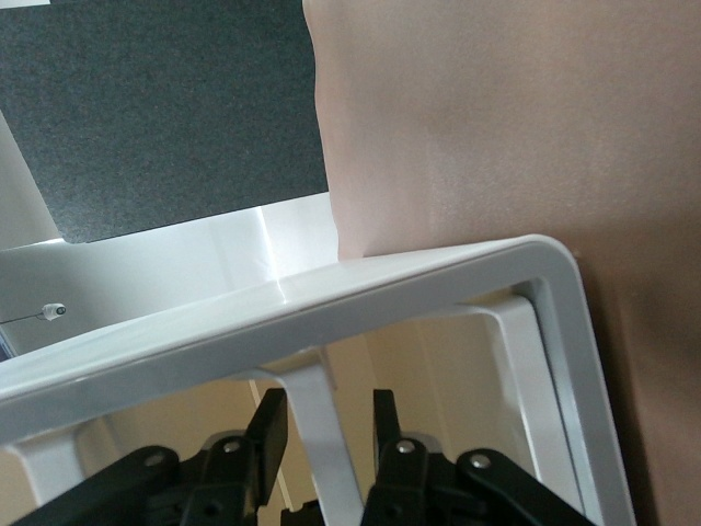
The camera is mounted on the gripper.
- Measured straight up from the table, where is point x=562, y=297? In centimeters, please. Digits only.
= 1.6
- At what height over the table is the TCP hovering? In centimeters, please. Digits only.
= 9.1
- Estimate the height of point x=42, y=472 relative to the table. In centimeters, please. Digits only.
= 16.4
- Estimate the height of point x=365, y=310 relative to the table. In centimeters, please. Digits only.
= 7.6
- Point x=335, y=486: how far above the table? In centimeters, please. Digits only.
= 9.4
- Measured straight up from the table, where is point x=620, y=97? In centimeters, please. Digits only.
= 0.0
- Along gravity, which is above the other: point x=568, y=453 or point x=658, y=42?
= point x=568, y=453
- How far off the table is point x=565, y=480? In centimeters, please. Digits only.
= 2.4
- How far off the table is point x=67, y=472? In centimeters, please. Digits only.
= 15.9
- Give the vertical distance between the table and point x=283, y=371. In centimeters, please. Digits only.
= 10.0
